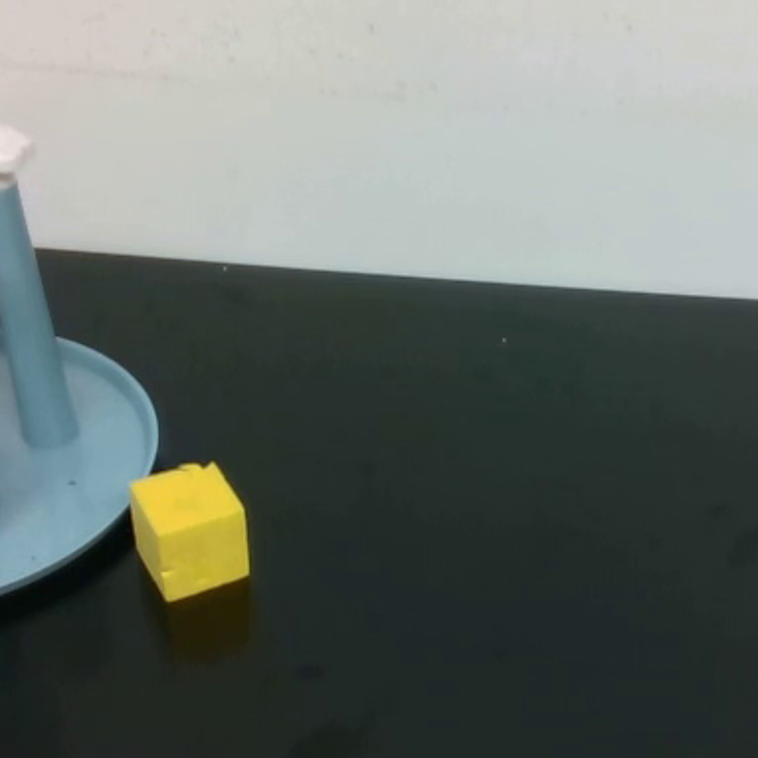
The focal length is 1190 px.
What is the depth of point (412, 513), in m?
0.49
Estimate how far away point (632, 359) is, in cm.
58.8
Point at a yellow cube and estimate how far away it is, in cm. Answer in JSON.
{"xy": [189, 515], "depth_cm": 43.9}
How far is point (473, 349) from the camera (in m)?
0.58
